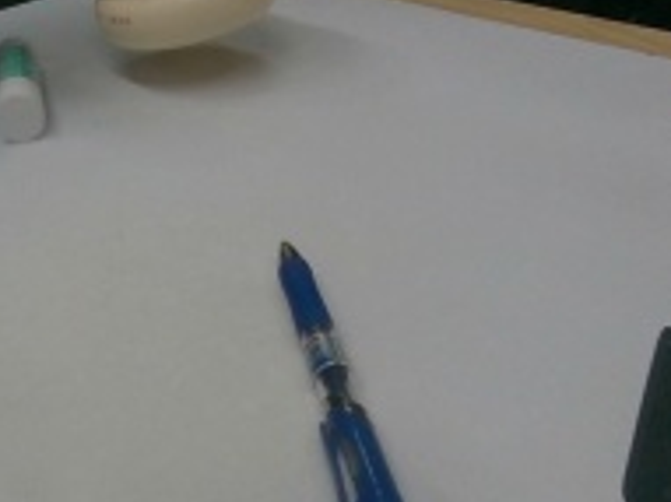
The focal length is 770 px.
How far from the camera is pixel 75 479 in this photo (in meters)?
0.197

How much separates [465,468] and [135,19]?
290 mm

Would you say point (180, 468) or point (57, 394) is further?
point (57, 394)

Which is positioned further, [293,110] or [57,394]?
[293,110]

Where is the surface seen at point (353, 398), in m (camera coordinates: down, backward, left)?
(0.044, -0.229, -0.005)

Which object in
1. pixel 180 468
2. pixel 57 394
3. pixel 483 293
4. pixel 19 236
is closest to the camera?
pixel 180 468

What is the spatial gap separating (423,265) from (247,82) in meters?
0.193

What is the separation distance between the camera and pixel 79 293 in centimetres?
26.8

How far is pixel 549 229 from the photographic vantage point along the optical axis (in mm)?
310

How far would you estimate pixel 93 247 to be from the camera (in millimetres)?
293

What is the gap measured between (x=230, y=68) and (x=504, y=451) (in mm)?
307

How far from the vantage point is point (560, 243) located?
0.992 ft

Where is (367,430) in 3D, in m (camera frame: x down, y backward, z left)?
(0.048, -0.208, -0.008)

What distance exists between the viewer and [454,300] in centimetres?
27.2

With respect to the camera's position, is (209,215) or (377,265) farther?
(209,215)

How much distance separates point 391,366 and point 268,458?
5.3cm

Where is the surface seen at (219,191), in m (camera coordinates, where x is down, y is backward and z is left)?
(-0.026, -0.332, 0.051)

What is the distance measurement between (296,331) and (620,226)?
135 mm

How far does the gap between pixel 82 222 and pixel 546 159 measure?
7.92 inches

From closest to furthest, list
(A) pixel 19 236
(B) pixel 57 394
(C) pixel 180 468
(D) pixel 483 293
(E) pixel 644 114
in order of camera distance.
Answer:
(C) pixel 180 468 < (B) pixel 57 394 < (D) pixel 483 293 < (A) pixel 19 236 < (E) pixel 644 114

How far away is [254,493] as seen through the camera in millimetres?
197

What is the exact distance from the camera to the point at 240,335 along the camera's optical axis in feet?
0.828

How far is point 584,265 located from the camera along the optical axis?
0.291 m
